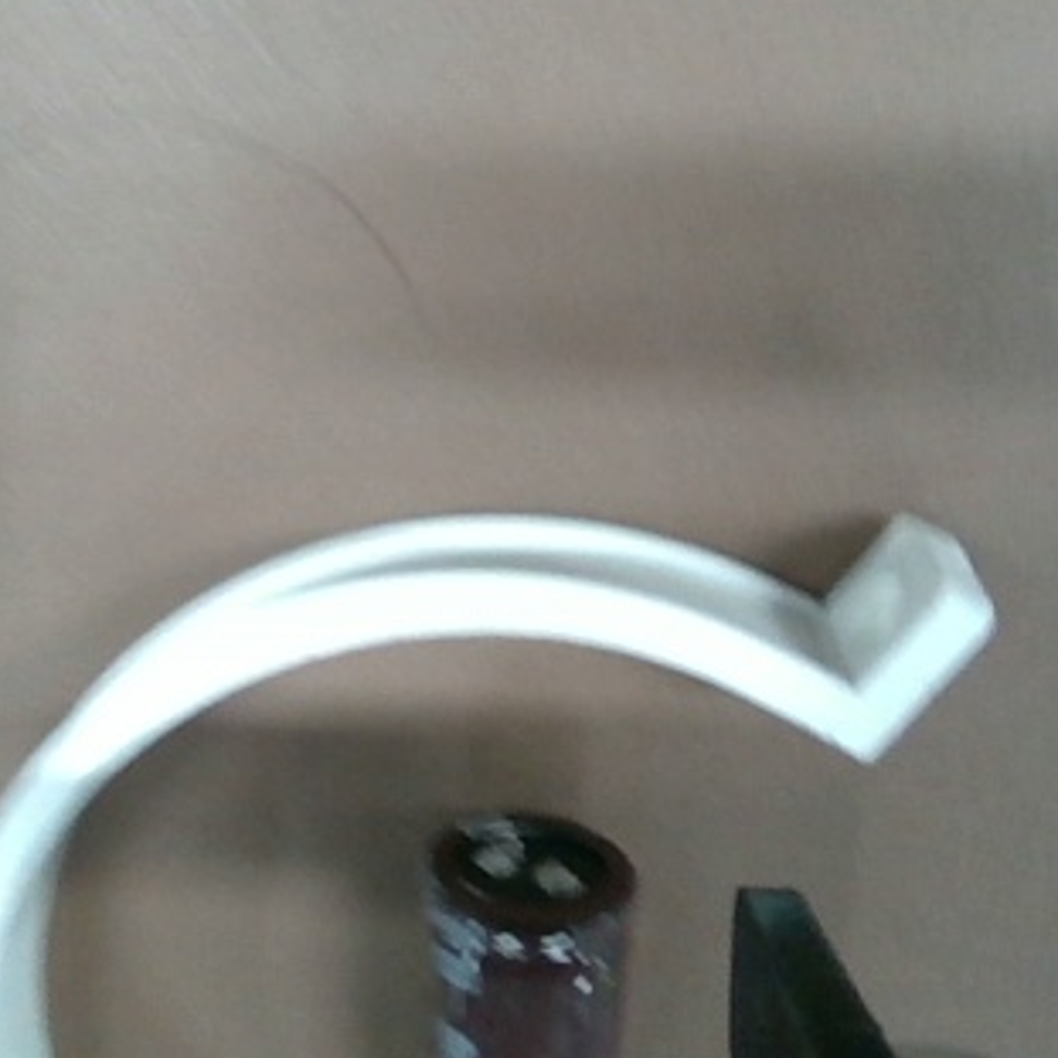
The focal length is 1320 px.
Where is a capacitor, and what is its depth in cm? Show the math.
Location: (518, 1025)
Edge pixels: (432, 1035), (619, 1041)
Size in pixels = √((619 − 432)² + (1041 − 1035)²) = 187 px
Actual size ≈ 2.6 cm
Distance = focal length × actual size ÷ size in pixels = 1320 × 2.6 ÷ 187 = 18.4 cm
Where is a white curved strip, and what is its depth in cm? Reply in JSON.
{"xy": [352, 600], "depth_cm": 16.7}
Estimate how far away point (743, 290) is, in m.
0.179
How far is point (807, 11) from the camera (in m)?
0.170
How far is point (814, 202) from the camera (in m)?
0.176
